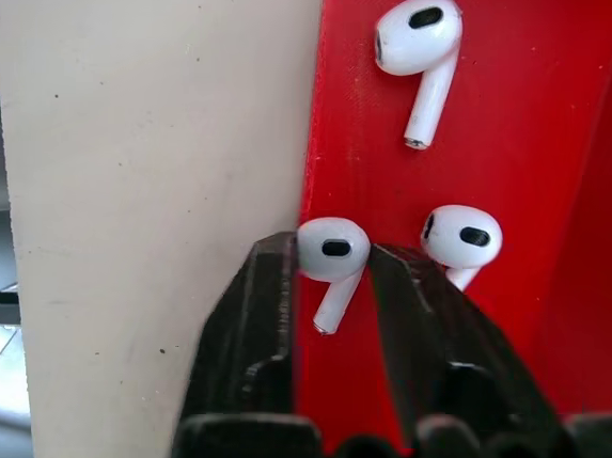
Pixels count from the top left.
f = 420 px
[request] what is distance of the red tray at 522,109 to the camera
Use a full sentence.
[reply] The depth of the red tray at 522,109 is 0.100 meters.
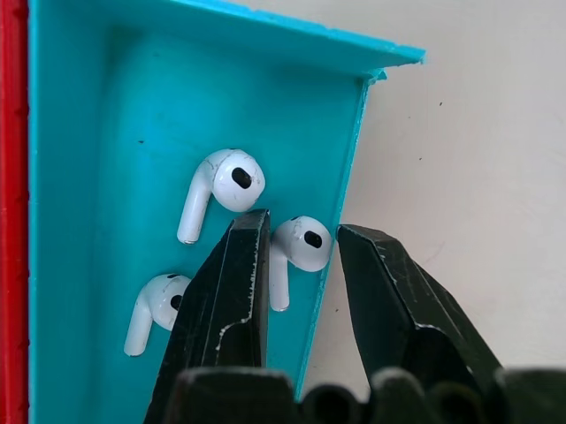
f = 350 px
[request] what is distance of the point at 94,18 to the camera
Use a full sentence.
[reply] The depth of the point at 94,18 is 0.077 meters.
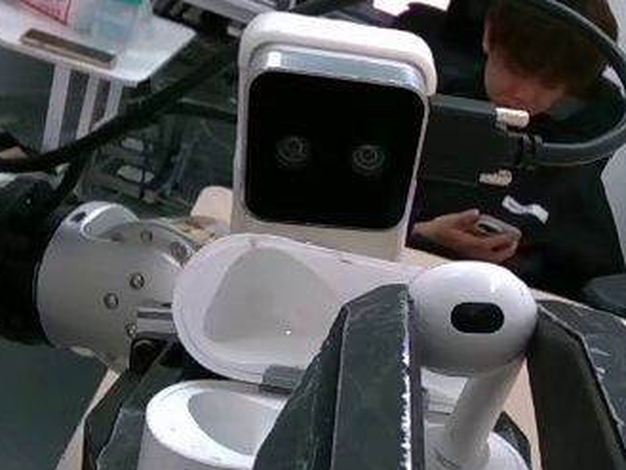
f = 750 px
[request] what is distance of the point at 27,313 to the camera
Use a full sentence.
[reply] The depth of the point at 27,313 is 0.284 meters.
